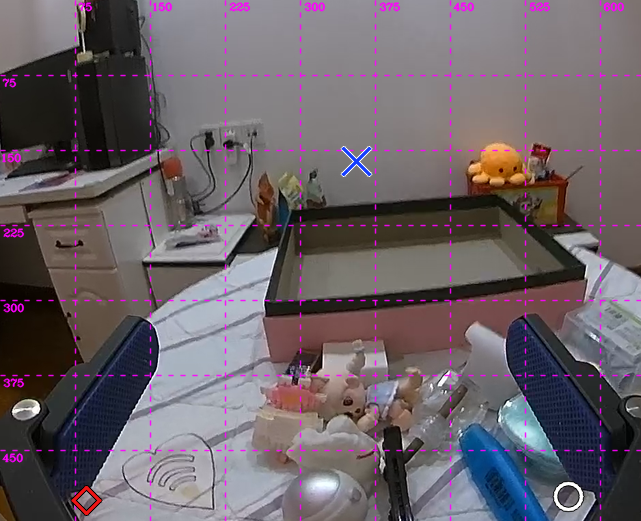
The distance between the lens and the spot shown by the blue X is 58.0 in.
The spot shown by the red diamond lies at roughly 8.4 in from the camera.
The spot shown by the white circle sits 7.3 in from the camera.
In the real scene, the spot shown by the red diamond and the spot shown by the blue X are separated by 54.8 in, point to point.
